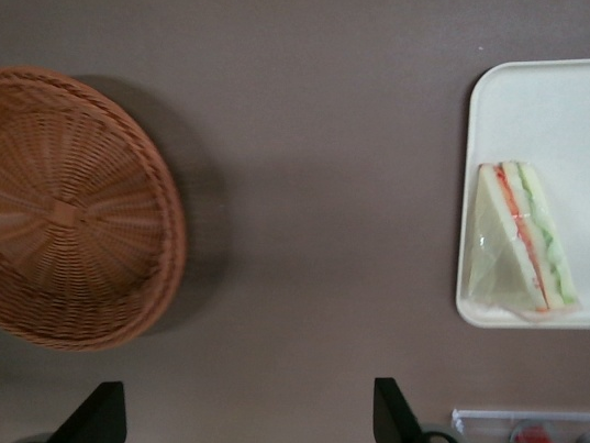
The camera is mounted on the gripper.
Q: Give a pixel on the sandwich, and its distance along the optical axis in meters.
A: (x=518, y=239), 0.412 m
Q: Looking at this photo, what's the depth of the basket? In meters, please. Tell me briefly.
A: Depth: 0.469 m.
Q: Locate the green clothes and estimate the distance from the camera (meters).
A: I don't see any green clothes in this image.
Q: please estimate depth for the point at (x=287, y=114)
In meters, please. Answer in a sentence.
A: The depth is 0.428 m.
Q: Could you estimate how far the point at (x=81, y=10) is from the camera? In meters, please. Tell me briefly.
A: Somewhere near 0.428 m.
